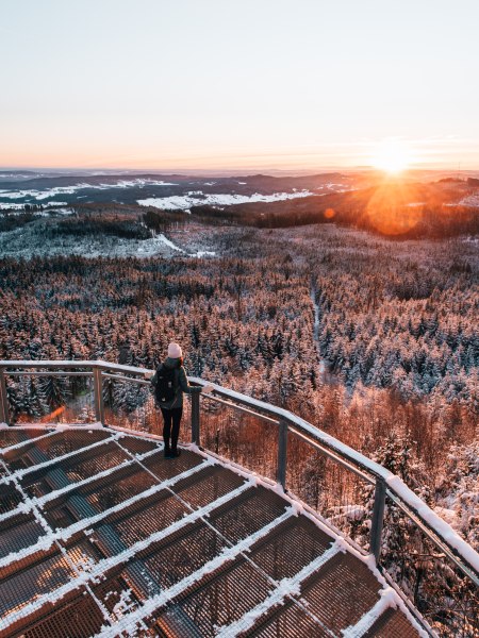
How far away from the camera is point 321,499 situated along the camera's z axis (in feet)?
62.8

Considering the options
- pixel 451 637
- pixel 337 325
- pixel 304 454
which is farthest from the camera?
pixel 337 325

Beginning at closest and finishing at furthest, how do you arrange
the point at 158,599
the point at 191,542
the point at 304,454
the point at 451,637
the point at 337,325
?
the point at 158,599 → the point at 191,542 → the point at 451,637 → the point at 304,454 → the point at 337,325

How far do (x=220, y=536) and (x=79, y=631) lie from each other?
6.14 feet

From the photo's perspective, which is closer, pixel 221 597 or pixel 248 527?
pixel 221 597

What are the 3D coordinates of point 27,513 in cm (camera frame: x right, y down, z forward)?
(-288, 263, 573)

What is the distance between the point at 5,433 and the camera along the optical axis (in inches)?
308

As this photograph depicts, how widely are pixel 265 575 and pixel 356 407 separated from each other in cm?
3977

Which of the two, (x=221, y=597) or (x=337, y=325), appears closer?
(x=221, y=597)

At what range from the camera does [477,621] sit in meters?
6.47

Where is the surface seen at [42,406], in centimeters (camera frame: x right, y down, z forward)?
(-1762, 784, 3772)

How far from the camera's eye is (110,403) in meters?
43.5

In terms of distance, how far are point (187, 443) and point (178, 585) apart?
118 inches

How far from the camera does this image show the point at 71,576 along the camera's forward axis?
187 inches

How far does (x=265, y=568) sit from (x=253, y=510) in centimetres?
96

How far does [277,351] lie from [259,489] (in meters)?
56.5

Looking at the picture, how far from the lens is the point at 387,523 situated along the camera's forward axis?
9797 millimetres

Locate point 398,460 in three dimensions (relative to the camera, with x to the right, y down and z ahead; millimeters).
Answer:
(4389, 3919, 11656)

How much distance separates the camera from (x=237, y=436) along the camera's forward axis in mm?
30234

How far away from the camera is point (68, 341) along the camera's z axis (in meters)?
54.3

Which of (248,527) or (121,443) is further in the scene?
(121,443)

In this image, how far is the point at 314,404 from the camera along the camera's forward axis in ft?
134

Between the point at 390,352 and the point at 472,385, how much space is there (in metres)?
13.7
